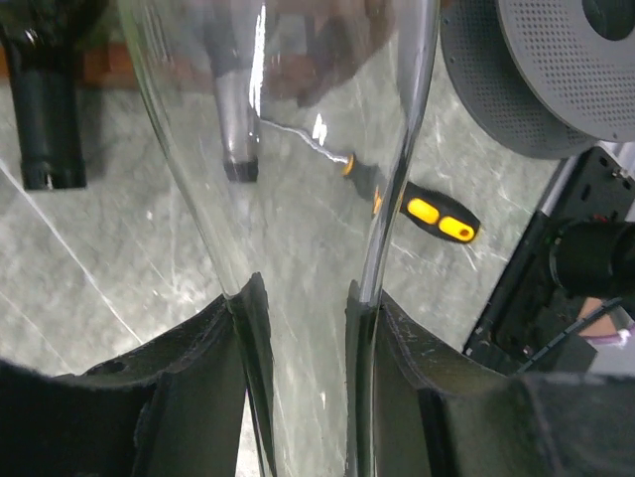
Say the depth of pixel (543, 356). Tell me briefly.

Pixel (543, 356) appears at a camera distance of 35.1 centimeters.

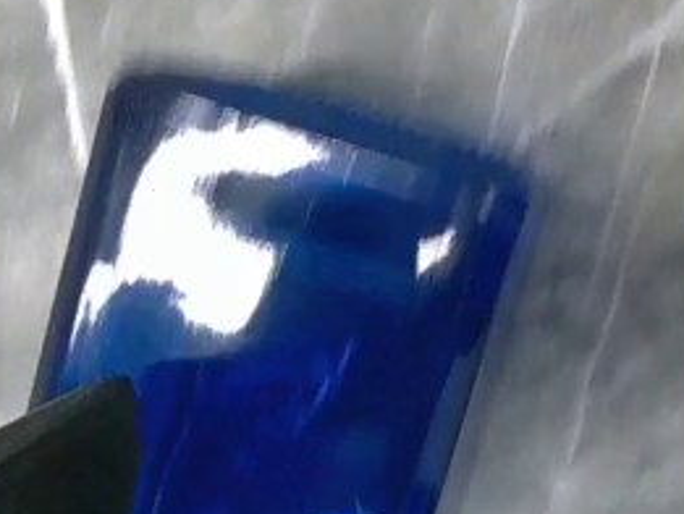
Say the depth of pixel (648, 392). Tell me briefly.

Pixel (648, 392) appears at a camera distance of 20.2 centimeters.

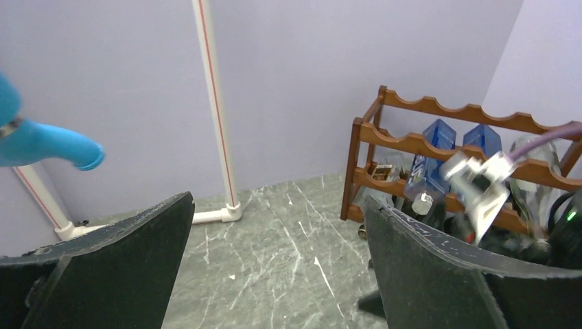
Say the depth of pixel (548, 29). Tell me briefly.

Pixel (548, 29) appears at a camera distance of 71.7 centimeters.

